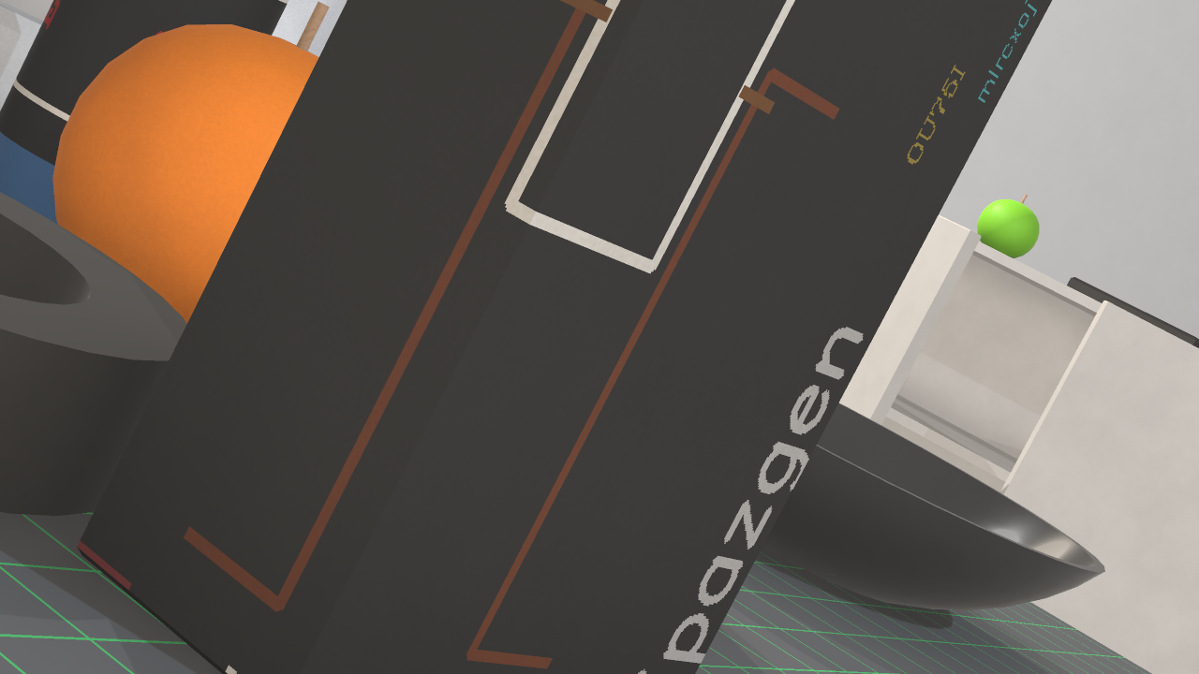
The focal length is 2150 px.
Operator: How far is pixel (638, 592) away from pixel (519, 127)? Measure in millimeters. Return JSON.
Robot: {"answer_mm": 81}
Operator: How far is pixel (1006, 109) away from pixel (1119, 118)? Measure in millimeters. Return JSON.
Robot: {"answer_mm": 274}
Operator: How far is pixel (1073, 624) away from pixel (646, 152)? Measure in millimeters. Return JSON.
Robot: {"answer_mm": 1670}
Operator: Order pixel (1073, 624) and pixel (1119, 118) by distance to the camera: which is closest? Return JSON.
Robot: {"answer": "pixel (1073, 624)"}
